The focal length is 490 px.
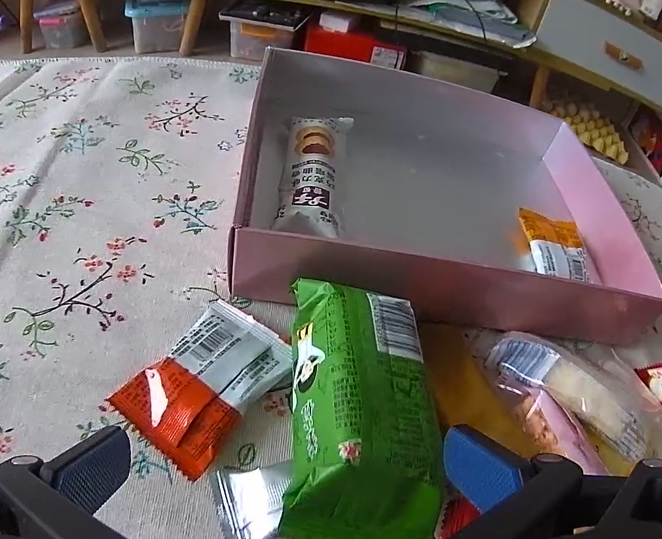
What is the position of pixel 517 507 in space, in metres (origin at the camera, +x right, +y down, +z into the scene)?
(0.034, 0.041, 0.075)

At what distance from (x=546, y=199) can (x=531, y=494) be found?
31.5cm

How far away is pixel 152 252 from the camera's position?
0.24 m

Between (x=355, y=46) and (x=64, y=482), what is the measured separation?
1068 millimetres

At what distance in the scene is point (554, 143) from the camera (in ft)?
1.22

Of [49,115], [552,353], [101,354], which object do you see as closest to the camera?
[101,354]

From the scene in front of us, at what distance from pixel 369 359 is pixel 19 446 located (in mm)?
146

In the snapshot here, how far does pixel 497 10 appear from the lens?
0.92 m

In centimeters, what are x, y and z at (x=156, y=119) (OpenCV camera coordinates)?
(-11.9, -10.8, 31.5)

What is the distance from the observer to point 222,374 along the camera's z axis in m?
0.19

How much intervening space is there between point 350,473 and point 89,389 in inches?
4.64

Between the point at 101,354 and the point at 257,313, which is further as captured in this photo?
the point at 257,313

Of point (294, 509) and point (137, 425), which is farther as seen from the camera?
point (137, 425)

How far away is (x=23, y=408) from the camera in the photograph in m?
0.17

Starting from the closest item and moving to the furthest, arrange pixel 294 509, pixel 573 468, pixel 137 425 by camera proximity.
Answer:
pixel 573 468 → pixel 294 509 → pixel 137 425

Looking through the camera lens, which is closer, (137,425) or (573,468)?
(573,468)

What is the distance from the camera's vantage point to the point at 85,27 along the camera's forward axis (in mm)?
983

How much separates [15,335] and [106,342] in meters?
0.05

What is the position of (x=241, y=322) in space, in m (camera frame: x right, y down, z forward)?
(-0.039, 0.024, 0.214)

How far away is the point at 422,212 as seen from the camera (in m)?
0.30

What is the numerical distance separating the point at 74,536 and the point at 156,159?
261 millimetres

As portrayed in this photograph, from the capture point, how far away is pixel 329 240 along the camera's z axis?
200 mm

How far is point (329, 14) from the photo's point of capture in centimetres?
97.2
